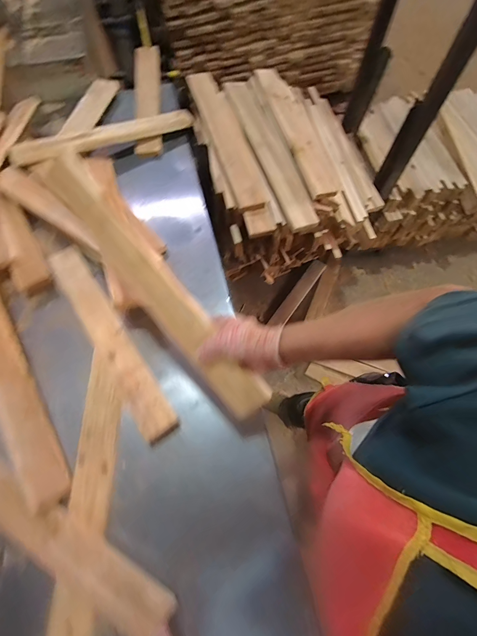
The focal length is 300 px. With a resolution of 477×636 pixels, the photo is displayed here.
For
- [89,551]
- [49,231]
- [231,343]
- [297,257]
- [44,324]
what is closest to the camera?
[231,343]

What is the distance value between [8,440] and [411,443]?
0.63 meters

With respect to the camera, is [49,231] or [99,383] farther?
[49,231]

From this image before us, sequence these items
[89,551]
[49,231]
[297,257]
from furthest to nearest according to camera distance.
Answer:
[297,257], [49,231], [89,551]

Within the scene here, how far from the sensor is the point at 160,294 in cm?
47.5

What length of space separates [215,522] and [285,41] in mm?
2183

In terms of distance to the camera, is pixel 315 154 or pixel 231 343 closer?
pixel 231 343

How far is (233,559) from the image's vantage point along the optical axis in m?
0.54

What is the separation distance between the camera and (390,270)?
160.5 centimetres

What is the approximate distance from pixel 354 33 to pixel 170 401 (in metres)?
2.20

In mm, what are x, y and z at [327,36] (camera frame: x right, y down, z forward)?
(493, -1565, 1647)

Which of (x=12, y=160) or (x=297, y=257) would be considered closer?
(x=12, y=160)

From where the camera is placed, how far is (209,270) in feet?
2.45

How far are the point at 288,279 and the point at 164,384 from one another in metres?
0.99

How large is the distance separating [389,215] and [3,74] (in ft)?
4.53

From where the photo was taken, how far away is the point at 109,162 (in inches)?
33.24

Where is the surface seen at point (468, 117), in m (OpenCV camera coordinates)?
(1.054, -0.921, 1.356)

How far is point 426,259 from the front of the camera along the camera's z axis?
166.9 cm

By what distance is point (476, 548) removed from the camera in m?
0.16

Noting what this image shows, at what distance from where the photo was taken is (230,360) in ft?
1.46

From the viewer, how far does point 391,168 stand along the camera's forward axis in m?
1.08

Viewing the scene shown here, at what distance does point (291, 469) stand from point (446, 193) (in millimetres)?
1333

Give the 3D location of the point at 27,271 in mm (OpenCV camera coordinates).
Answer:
(-491, -107, 689)
